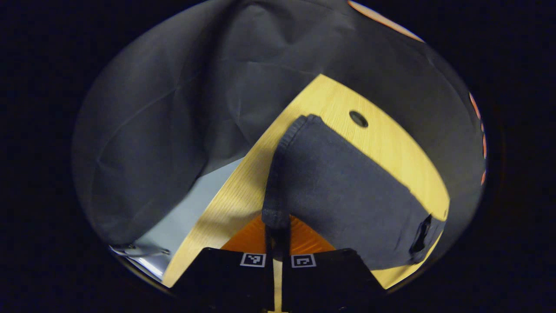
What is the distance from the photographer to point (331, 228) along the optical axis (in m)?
0.146

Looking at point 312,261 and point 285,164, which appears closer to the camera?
point 312,261

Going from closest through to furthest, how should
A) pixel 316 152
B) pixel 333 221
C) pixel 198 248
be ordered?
1. pixel 198 248
2. pixel 333 221
3. pixel 316 152

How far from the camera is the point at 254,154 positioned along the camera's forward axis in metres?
0.179

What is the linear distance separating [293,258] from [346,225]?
124mm

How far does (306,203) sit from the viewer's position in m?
0.157

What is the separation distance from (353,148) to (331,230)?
15.3 cm

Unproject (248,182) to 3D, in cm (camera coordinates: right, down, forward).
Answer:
(-3.5, 3.2, 16.1)

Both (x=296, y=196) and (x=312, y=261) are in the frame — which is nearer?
(x=312, y=261)

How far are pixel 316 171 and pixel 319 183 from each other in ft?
0.063

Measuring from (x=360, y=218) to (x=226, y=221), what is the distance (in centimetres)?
17.9

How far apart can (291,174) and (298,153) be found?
0.036 meters

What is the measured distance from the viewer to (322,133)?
0.214m

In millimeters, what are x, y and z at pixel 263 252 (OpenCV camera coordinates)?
(-10, 70, 73)

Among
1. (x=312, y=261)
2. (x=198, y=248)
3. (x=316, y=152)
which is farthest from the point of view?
(x=316, y=152)

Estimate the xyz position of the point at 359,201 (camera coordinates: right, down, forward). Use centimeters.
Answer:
(11.8, 7.0, 17.0)

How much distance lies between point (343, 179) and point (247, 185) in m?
0.132

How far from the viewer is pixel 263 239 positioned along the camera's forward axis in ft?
0.296

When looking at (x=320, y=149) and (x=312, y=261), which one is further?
(x=320, y=149)

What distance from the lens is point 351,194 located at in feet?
0.569

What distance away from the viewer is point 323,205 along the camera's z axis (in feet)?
0.525

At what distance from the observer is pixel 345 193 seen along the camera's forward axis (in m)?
0.173

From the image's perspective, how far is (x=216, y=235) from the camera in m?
0.126
